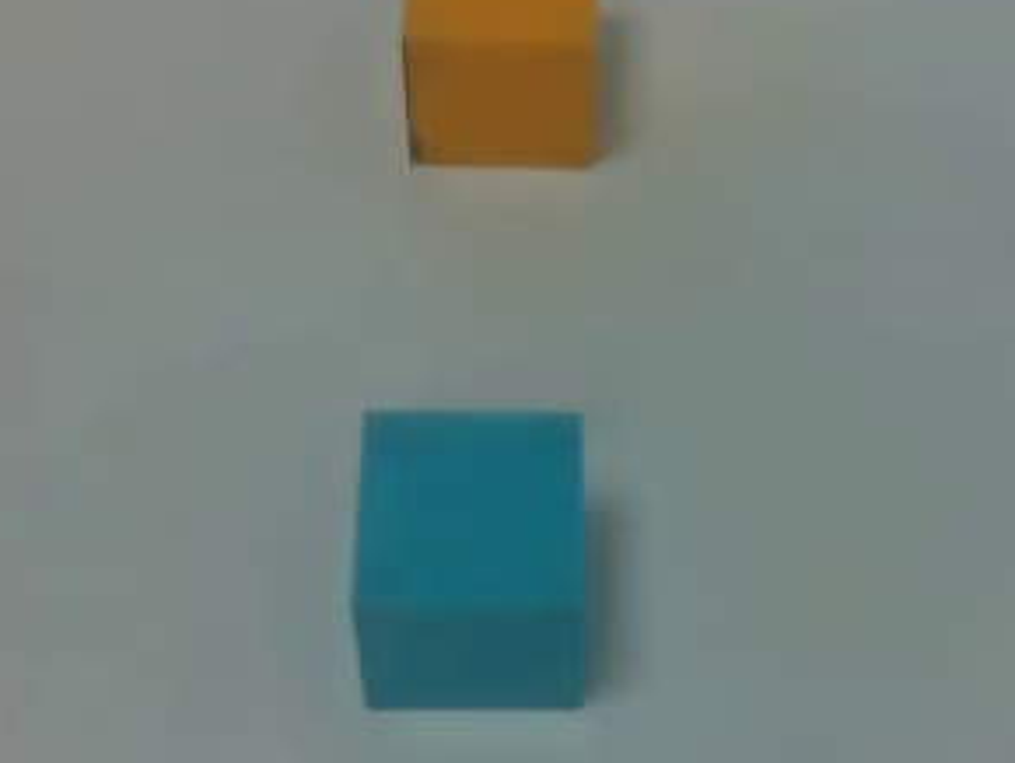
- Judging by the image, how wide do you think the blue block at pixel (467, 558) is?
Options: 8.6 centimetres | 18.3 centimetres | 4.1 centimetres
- 4.1 centimetres
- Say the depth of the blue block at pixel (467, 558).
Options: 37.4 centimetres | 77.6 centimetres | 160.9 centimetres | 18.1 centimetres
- 37.4 centimetres
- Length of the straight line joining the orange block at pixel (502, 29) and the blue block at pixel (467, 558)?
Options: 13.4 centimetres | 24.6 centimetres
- 13.4 centimetres
